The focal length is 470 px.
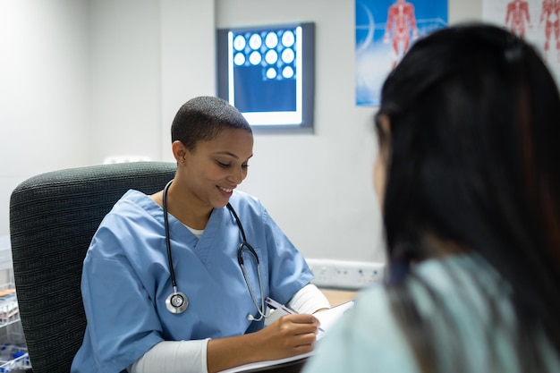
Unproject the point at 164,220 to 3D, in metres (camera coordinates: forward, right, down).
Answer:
(1.14, -0.28, 0.08)

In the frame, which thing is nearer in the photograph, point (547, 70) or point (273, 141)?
point (547, 70)

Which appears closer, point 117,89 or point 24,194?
point 24,194

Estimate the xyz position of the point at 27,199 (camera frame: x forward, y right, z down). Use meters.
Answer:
(1.03, -0.55, 0.03)

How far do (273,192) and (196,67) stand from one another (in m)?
0.68

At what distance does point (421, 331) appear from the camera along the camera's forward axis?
0.36 meters

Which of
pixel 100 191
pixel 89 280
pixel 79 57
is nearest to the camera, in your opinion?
pixel 89 280

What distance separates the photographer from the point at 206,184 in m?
1.17

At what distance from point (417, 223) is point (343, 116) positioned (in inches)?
66.7

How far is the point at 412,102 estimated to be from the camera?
0.42 meters

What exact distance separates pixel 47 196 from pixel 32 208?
41 millimetres

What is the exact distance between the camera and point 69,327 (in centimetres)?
107

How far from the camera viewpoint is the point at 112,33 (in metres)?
2.39

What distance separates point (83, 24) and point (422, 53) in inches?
92.6

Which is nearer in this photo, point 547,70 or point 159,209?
point 547,70

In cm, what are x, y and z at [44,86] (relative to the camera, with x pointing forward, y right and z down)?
(213, -106, -45)

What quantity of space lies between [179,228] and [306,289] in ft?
1.37

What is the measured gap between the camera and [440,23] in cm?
195

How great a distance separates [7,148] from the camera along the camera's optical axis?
75.6 inches

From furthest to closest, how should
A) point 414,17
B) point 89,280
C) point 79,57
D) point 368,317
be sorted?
point 79,57
point 414,17
point 89,280
point 368,317

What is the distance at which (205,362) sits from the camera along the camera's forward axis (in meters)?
0.95

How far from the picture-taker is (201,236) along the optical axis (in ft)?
3.80

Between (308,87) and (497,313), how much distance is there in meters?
1.78
